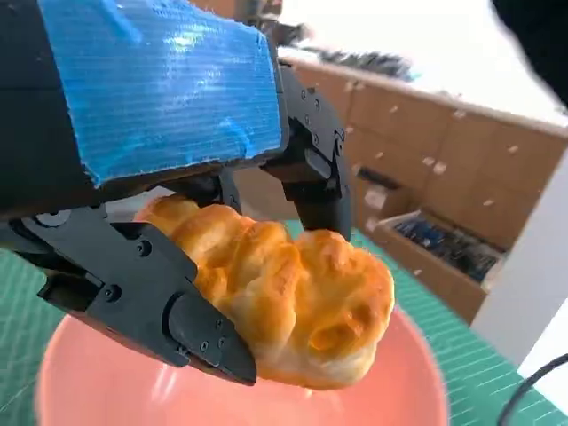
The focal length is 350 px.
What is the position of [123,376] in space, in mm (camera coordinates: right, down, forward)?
(-92, 94, 200)

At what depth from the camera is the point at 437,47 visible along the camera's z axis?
184.8 cm

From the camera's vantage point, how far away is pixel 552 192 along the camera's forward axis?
0.79 metres

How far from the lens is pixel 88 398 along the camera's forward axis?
0.17m

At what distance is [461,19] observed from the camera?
1.73 meters

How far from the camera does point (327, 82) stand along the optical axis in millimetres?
2269

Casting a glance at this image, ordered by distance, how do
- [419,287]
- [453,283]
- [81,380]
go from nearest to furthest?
[81,380], [419,287], [453,283]

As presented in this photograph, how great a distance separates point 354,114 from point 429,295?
1.86 meters

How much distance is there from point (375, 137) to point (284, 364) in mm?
2043

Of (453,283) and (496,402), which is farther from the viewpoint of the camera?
(453,283)

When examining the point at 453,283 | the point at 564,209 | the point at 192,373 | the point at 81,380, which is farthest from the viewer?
the point at 453,283

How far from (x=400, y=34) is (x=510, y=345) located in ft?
5.93

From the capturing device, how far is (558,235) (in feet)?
2.58

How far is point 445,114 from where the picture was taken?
5.600 feet

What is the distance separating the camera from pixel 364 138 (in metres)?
2.07

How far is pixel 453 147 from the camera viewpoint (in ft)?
5.57

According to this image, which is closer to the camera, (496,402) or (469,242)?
(496,402)

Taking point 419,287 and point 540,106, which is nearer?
point 419,287

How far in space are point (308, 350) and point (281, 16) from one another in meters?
3.28

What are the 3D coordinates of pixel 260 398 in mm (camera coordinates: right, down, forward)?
(-16, 131, 249)

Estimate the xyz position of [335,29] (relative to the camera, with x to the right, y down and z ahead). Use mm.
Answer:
(378, -1324, 2467)

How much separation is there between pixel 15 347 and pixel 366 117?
203.5 centimetres

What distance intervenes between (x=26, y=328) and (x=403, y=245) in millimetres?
1573
